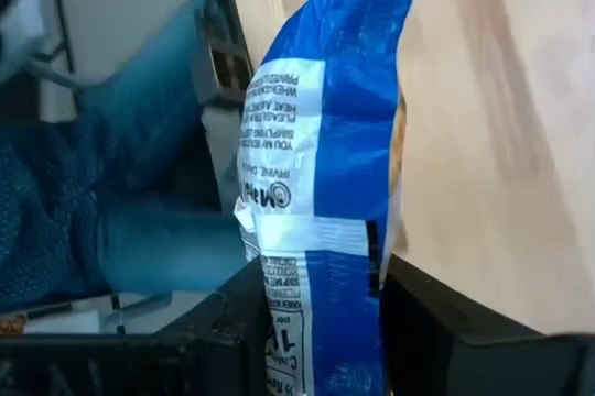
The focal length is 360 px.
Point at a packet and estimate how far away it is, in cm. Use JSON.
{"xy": [322, 128], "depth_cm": 6.9}
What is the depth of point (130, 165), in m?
0.68
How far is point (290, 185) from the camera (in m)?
0.07
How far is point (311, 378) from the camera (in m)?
0.08
